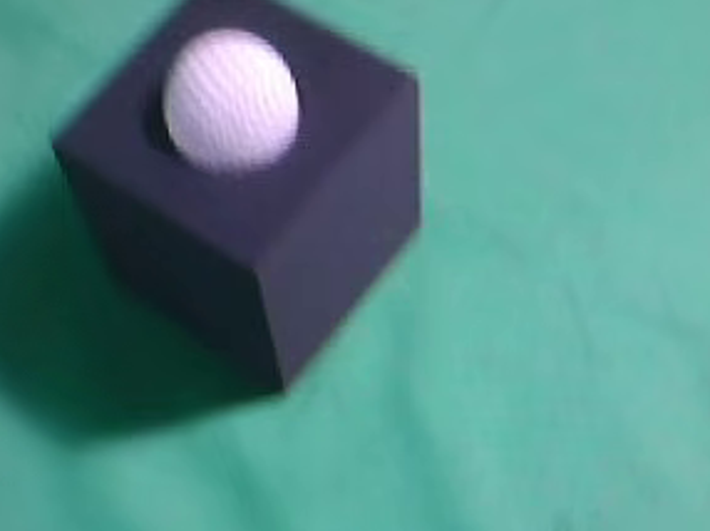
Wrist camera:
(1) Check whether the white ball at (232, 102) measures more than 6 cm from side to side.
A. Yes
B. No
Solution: B
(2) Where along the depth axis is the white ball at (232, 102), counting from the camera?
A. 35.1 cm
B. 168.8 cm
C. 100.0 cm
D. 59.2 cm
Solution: A
